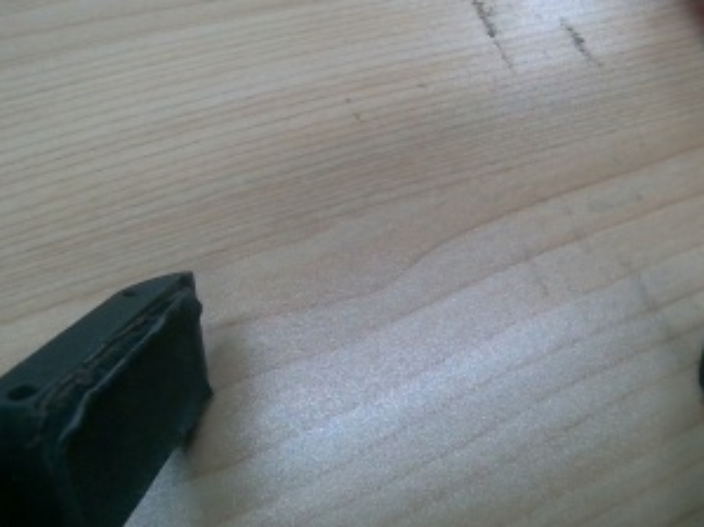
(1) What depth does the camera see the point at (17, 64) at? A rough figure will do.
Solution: 14 centimeters.
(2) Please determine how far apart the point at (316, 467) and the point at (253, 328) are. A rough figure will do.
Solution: 3 centimeters.
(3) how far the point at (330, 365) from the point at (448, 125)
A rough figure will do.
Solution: 6 centimeters.
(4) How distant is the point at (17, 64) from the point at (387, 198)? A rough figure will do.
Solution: 11 centimeters.
